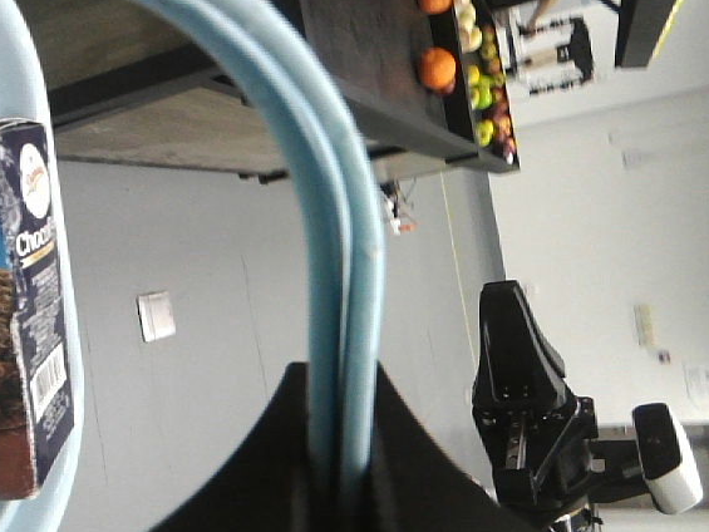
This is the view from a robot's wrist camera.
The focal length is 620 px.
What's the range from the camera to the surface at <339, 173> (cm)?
around 8.5 cm
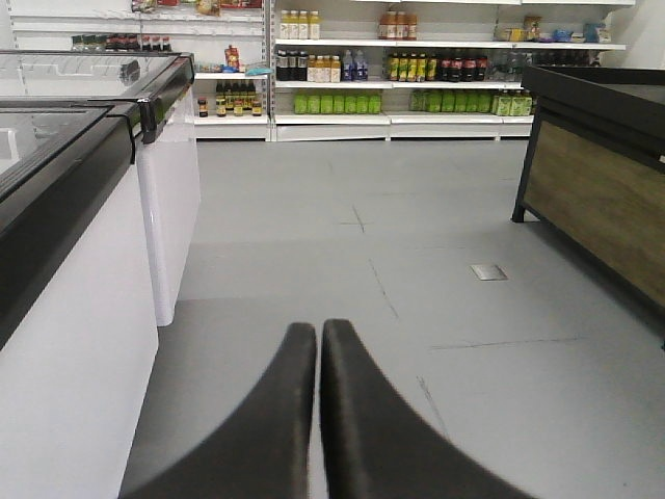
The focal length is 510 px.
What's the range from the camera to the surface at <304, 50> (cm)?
around 387.9 cm
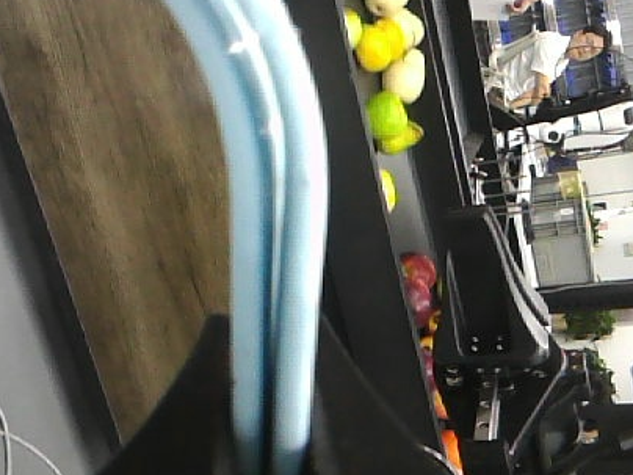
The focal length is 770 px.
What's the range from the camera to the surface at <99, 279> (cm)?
around 132.0 cm
